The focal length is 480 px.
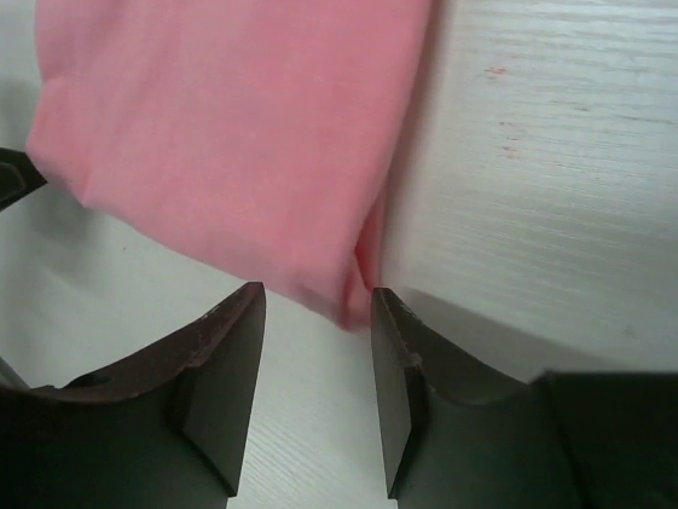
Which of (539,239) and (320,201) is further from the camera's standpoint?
(320,201)

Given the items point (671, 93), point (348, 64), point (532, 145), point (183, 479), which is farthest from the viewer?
point (348, 64)

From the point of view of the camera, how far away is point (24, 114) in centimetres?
32.0

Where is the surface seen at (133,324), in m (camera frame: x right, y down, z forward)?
(-0.124, 0.042, 0.283)

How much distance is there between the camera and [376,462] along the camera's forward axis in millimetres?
186

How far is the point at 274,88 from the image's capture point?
0.171 metres

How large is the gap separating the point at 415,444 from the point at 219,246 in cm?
14.1

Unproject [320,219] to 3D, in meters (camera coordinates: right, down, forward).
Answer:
(-0.006, -0.012, 0.163)

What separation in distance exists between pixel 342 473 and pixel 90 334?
218 mm

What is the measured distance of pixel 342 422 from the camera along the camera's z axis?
19.3 cm

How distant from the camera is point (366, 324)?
0.168 metres

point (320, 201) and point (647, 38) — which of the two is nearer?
point (647, 38)

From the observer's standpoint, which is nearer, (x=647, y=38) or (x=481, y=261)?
(x=647, y=38)

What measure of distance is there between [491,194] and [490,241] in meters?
0.014

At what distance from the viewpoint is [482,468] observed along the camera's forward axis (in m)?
0.050

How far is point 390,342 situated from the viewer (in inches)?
3.98

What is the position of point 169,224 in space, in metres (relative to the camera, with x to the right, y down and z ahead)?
(-0.076, -0.014, 0.213)

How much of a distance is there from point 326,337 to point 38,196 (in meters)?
0.267

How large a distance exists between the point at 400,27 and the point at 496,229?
66 mm

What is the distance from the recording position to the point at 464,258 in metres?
0.146

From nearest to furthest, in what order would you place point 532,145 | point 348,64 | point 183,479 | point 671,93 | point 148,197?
1. point 183,479
2. point 671,93
3. point 532,145
4. point 348,64
5. point 148,197

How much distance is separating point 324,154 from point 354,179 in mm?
15

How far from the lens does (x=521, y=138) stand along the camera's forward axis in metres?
0.129
